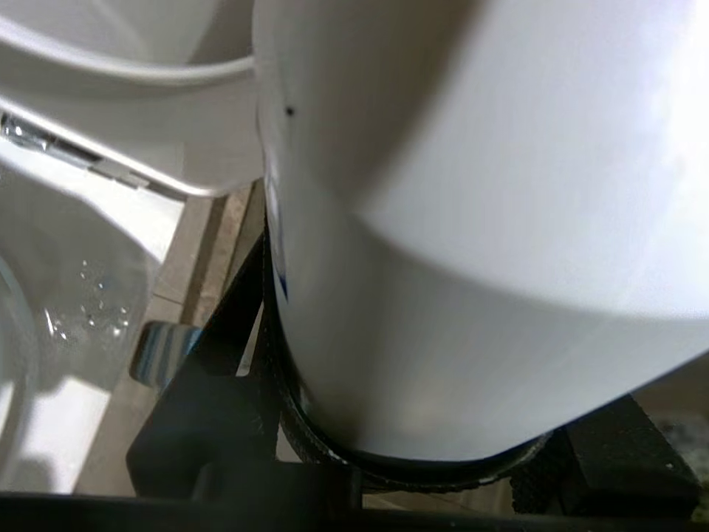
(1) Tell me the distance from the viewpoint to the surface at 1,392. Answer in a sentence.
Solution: Relative to the camera, the surface at 1,392 sits at a depth of 370 mm.
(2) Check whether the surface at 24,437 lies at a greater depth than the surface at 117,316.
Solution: no
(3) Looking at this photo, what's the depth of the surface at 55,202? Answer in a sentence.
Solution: The surface at 55,202 is at a depth of 358 mm.
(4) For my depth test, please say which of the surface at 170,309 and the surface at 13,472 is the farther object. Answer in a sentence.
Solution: From the camera's viewpoint, the farther of the surface at 170,309 and the surface at 13,472 is the surface at 170,309.
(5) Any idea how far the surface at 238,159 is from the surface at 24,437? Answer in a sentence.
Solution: The distance separating the surface at 238,159 and the surface at 24,437 is roughly 258 mm.
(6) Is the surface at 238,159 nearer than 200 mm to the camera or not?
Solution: no
